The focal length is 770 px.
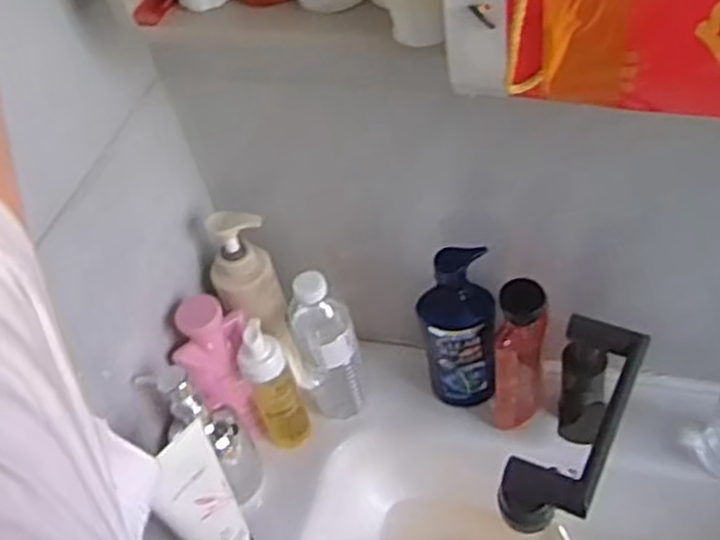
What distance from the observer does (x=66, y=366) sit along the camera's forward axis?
0.233 meters

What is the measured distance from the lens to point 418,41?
0.502 metres

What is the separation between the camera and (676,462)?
816 millimetres

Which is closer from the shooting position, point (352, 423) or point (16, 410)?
point (16, 410)

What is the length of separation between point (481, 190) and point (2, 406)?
0.658 meters

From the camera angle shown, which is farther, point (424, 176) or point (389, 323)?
point (389, 323)

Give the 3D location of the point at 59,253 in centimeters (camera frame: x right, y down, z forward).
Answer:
(-23.7, -1.4, 62.4)

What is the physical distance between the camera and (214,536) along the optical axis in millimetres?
752

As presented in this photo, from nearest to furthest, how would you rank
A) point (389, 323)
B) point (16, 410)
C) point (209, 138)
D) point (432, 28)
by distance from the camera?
point (16, 410) < point (432, 28) < point (209, 138) < point (389, 323)

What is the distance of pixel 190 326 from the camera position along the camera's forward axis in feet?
2.502

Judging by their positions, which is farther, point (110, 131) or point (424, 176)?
point (424, 176)

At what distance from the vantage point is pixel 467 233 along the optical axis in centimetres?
84.5

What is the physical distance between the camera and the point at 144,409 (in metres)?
0.757

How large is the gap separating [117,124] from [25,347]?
1.593 ft

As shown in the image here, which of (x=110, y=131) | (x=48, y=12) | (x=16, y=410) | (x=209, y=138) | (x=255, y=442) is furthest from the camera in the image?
(x=255, y=442)

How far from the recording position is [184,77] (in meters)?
0.711

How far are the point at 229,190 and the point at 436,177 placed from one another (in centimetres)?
22.6

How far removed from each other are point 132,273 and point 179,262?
7.9 centimetres

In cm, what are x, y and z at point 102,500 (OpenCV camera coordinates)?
(-7.5, 6.7, 23.6)

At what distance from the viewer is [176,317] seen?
2.512 feet

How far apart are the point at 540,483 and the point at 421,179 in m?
0.344

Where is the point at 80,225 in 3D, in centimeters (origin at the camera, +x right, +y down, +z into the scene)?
(-22.7, -3.8, 64.1)

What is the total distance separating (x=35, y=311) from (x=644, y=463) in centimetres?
75.7
